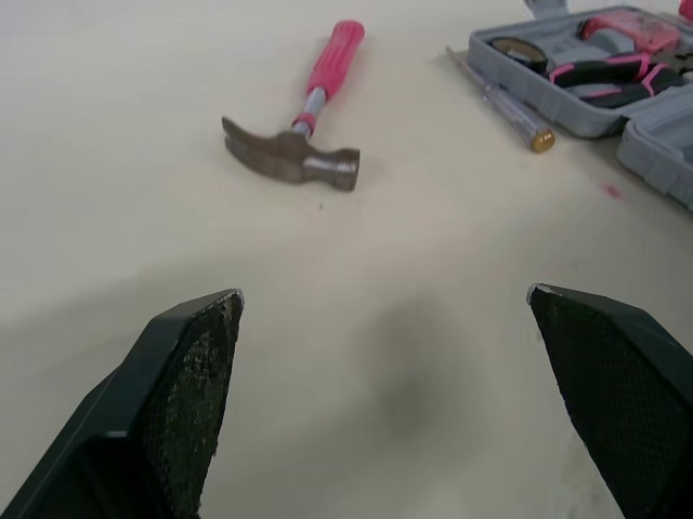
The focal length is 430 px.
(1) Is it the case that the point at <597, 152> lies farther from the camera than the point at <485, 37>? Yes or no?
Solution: No
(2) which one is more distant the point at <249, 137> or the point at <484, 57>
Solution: point at <484, 57>
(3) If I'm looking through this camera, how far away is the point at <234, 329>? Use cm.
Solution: 9.8
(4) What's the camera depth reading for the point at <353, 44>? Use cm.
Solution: 27.2
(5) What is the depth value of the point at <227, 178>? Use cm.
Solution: 20.5
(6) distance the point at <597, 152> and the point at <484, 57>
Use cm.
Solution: 9.5
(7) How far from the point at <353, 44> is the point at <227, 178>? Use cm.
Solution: 13.4
